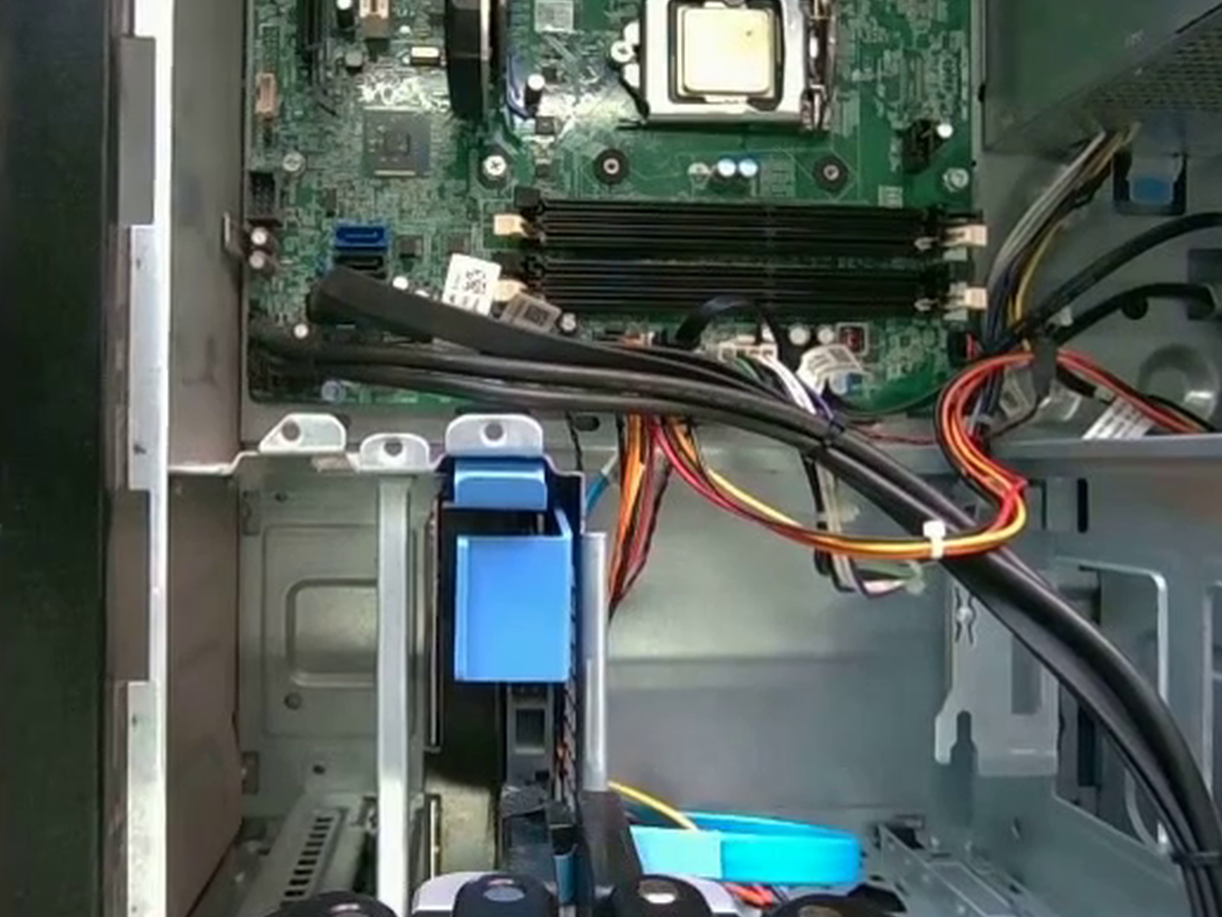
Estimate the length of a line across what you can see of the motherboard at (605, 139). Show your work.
Actual size ~ 24.7 cm
Opposite edges: (247, 139), (972, 139)
Size in pixels = 972 - 247 = 725 px
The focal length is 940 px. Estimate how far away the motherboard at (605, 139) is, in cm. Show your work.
Distance = focal length * actual size / size in pixels = 940 * 24.7 / 725 = 32.0 cm
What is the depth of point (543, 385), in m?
0.242
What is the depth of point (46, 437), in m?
0.148
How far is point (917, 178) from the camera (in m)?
0.319
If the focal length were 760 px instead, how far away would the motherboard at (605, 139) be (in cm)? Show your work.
Distance = focal length * actual size / size in pixels = 760 * 24.7 / 725 = 25.9 cm
